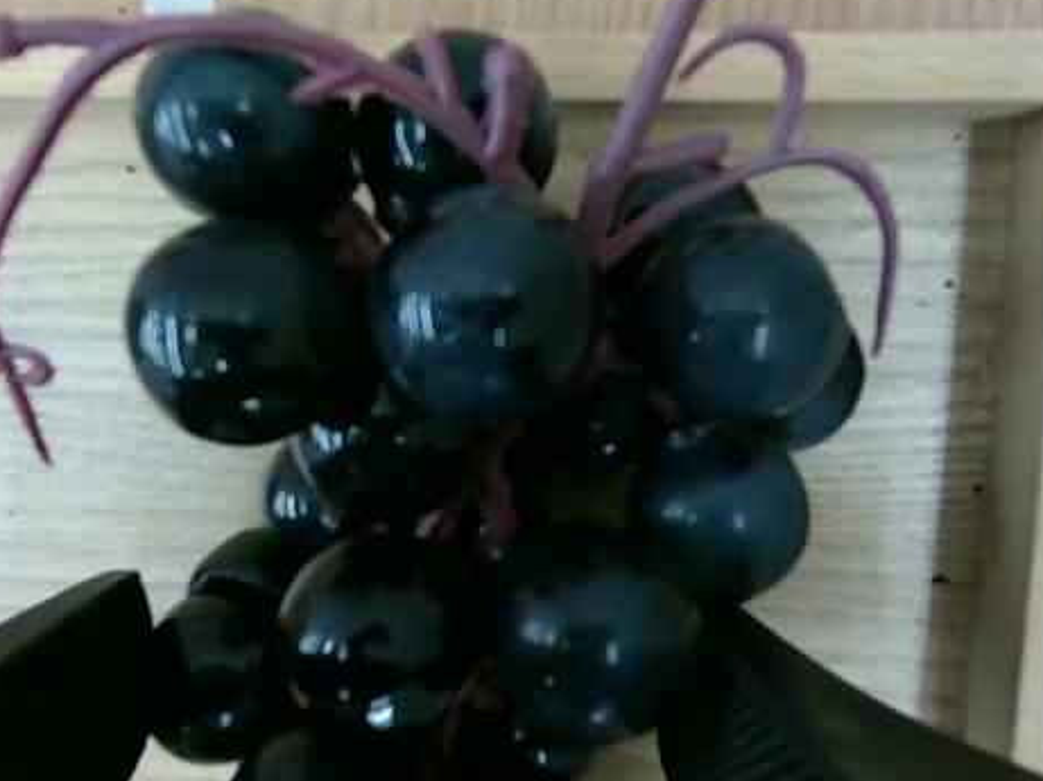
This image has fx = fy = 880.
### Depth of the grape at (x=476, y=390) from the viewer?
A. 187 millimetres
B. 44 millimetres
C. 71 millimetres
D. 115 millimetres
C

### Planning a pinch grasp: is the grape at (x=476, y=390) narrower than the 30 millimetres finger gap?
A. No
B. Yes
B

